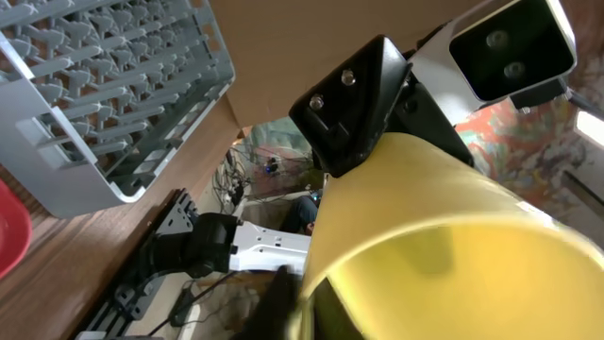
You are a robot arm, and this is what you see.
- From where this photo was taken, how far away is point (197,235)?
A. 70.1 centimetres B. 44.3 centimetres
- B. 44.3 centimetres
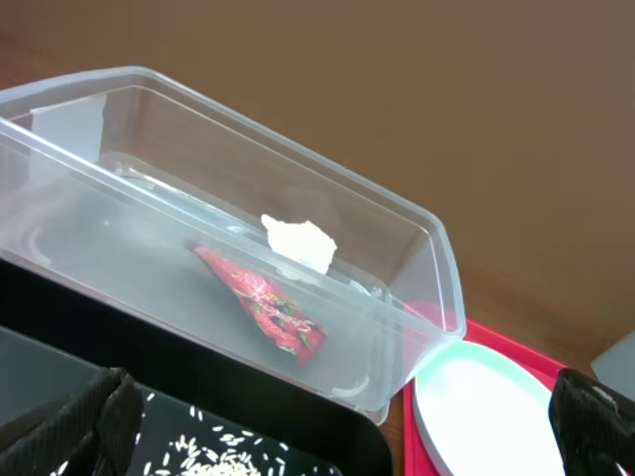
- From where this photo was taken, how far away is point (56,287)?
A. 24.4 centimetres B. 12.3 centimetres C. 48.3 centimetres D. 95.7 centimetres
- A. 24.4 centimetres
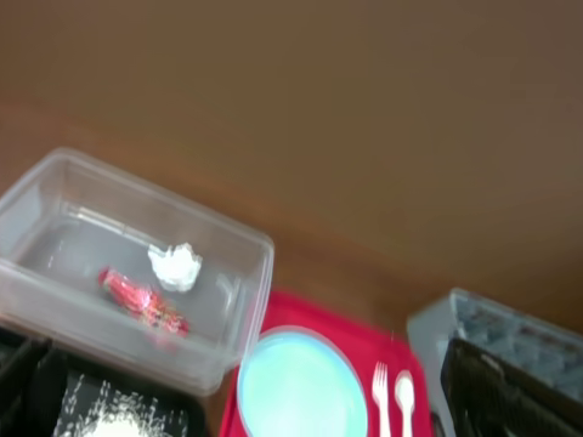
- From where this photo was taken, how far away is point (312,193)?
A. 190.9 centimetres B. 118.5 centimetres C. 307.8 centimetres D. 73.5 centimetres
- D. 73.5 centimetres
